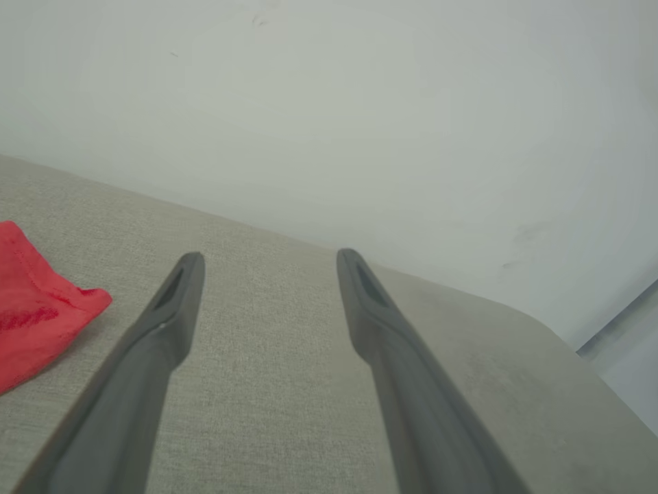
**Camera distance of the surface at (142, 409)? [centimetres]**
Around 6.3 centimetres.

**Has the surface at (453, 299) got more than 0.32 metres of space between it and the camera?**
Yes.

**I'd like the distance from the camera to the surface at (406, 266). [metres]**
The surface at (406, 266) sits about 0.809 metres away.

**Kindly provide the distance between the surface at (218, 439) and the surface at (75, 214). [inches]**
I get 10.6 inches.

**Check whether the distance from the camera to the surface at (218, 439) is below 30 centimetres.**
Yes.

